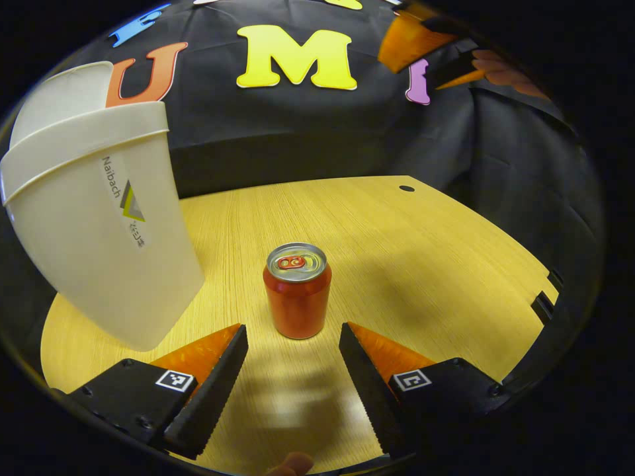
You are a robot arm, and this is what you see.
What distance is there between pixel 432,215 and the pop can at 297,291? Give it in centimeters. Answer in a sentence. Going straight from pixel 432,215 to the pop can at 297,291 covers 46.2 cm.
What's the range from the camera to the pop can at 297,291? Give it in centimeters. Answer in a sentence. Looking through the camera, the pop can at 297,291 is about 15.5 cm away.
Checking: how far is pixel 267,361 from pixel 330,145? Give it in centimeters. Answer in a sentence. Going straight from pixel 267,361 to pixel 330,145 covers 58.6 cm.
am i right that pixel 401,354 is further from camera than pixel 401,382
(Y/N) Y.
